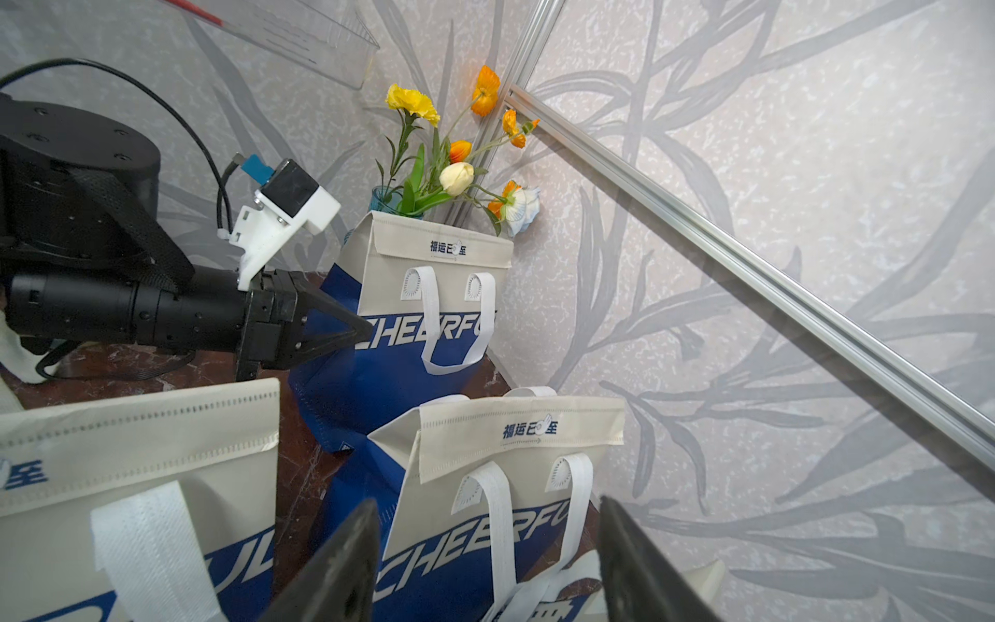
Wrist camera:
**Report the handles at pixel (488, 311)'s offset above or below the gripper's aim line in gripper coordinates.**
The gripper should go 9.6 centimeters down.

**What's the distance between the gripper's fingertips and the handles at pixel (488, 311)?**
Around 32.4 centimeters, I'd say.

